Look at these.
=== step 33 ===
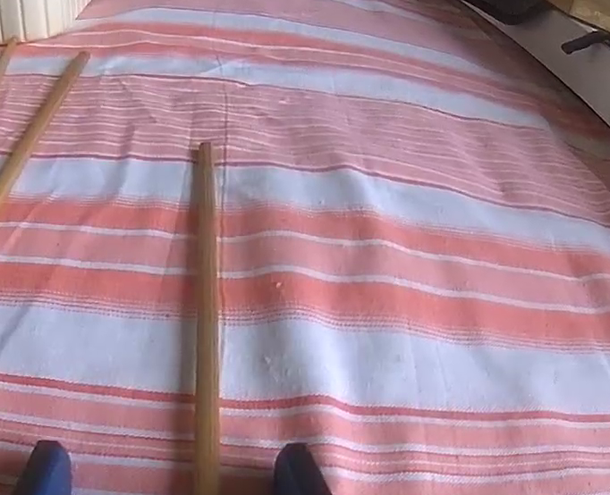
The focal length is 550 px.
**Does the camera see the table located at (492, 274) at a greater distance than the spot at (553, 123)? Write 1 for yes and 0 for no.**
0

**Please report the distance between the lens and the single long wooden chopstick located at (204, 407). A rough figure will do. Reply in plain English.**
It's about 13 cm away.

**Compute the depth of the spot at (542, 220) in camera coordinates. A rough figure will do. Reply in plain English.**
It's about 23 cm away.

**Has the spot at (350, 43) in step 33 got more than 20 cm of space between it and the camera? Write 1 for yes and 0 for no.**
1

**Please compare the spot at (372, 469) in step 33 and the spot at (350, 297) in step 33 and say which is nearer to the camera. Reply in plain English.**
It looks like the spot at (372, 469) in step 33 is nearer.

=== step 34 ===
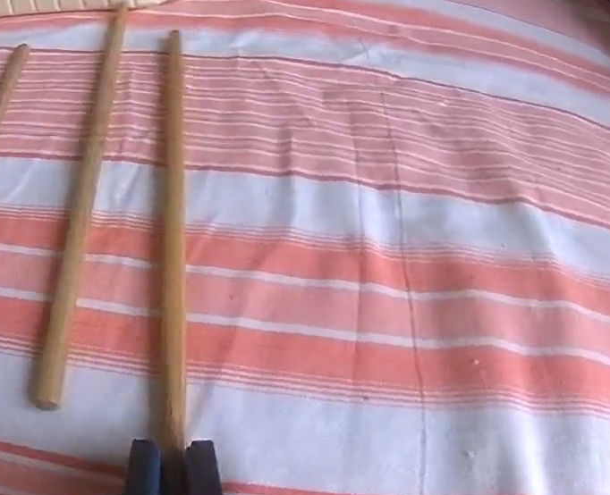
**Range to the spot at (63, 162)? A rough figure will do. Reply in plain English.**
19 cm, roughly.

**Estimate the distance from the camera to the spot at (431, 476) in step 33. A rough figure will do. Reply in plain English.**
Approximately 13 cm.

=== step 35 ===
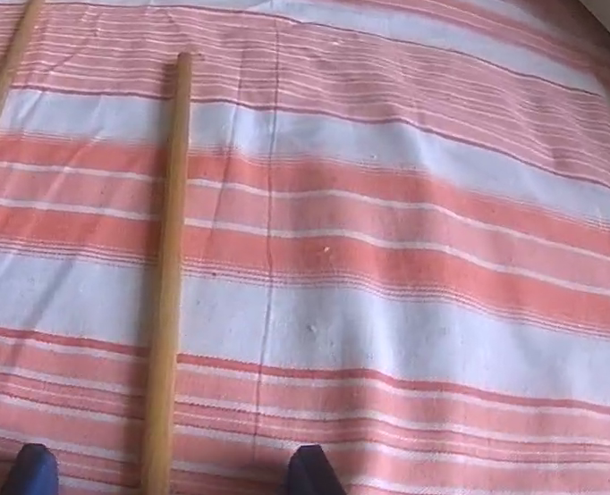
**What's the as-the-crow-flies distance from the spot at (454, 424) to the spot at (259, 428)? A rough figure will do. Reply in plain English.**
It's about 5 cm.

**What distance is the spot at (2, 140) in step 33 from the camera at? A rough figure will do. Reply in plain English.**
It's about 21 cm away.

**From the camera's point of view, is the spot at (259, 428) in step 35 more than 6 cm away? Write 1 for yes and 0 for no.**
1

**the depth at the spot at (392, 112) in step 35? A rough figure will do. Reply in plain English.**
It's 22 cm away.

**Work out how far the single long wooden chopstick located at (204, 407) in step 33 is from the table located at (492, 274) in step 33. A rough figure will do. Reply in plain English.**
About 12 cm.

